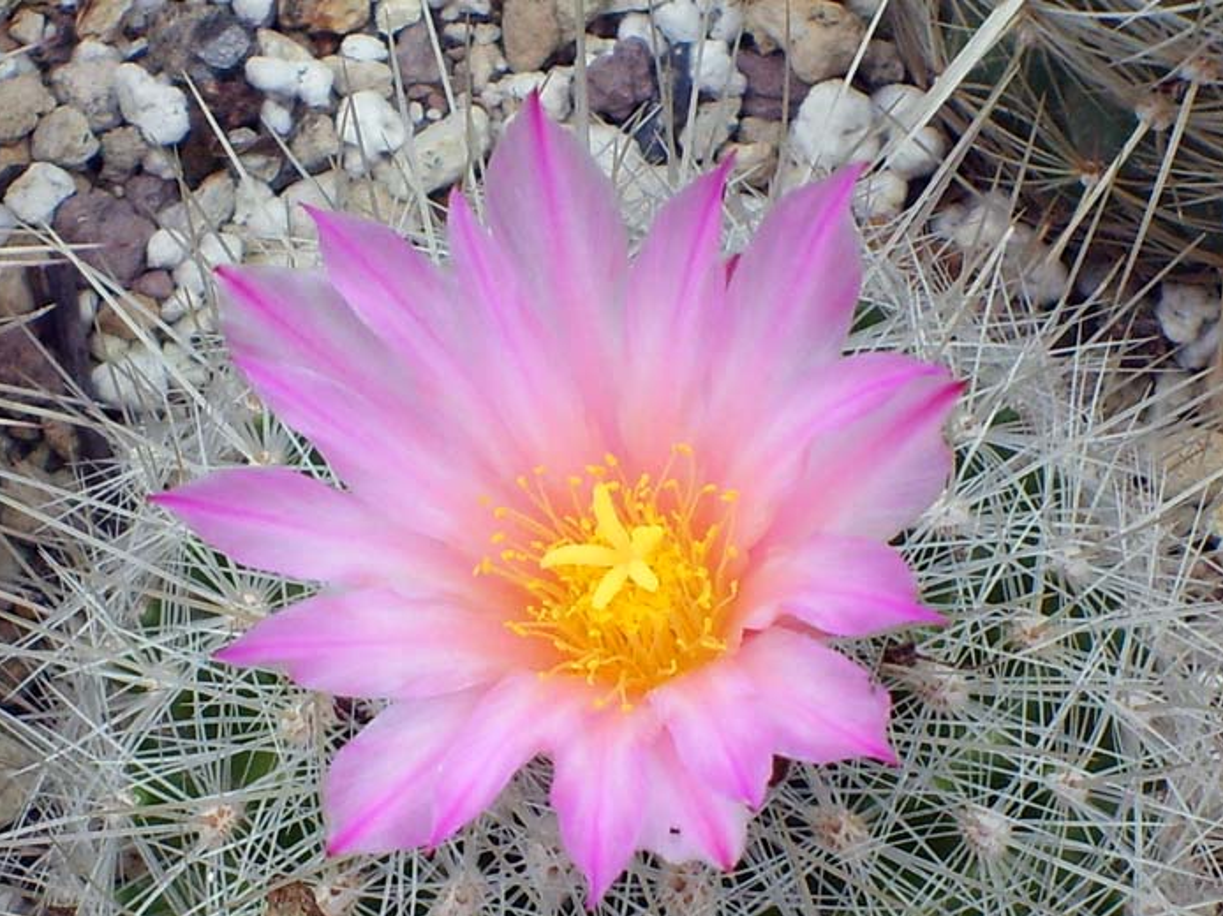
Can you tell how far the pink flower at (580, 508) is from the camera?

I'd estimate 16.2 centimeters.

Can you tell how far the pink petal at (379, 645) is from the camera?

I'd estimate 14.9 centimeters.

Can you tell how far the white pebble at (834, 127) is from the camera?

I'd estimate 24.3 centimeters.

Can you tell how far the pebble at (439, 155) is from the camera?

I'd estimate 24.2 centimeters.

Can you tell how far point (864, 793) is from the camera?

I'd estimate 16.2 centimeters.

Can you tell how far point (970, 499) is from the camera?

I'd estimate 16.9 centimeters.

